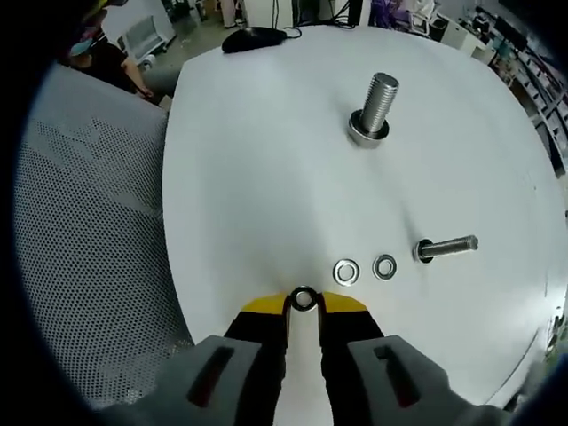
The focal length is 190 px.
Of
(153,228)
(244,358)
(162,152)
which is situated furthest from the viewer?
(162,152)

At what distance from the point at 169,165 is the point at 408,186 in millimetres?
236

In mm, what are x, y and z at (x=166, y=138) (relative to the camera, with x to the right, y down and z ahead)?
(-155, -88, 175)

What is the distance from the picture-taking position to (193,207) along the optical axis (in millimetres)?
148

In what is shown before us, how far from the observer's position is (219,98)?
0.18 m

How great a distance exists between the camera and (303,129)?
0.16m

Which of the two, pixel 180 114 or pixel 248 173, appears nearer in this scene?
pixel 248 173

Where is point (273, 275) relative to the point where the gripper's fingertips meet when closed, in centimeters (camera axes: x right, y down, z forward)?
(-2.6, -0.9, 0.2)

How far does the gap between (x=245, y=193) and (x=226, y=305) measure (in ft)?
0.30

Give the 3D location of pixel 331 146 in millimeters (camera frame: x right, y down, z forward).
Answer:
(33, -56, 155)

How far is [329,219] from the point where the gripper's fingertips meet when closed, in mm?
52

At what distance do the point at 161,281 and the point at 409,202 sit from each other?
0.24 m

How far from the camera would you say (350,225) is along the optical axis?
13.6 cm

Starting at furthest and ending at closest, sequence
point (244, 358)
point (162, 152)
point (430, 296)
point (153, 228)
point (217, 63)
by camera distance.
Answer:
point (217, 63) > point (162, 152) > point (153, 228) > point (430, 296) > point (244, 358)

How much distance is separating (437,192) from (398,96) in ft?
0.42

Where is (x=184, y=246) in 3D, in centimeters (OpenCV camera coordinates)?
(-9.5, 3.0, 13.9)

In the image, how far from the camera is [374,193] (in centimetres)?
14.1

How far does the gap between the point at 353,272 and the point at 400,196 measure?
0.244 feet

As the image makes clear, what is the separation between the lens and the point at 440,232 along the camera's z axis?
128 millimetres

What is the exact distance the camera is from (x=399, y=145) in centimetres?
15.3

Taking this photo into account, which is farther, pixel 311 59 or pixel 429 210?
pixel 311 59

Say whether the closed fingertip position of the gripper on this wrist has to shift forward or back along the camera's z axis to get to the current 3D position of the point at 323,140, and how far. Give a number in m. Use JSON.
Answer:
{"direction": "forward", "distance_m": 0.030}

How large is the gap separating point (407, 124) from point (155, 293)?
1.020 feet

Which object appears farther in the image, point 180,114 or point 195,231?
point 180,114

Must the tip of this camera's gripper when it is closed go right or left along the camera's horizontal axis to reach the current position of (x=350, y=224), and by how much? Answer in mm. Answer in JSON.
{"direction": "right", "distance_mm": 31}

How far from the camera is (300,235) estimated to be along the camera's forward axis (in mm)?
136

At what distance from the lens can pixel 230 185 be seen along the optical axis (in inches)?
5.94
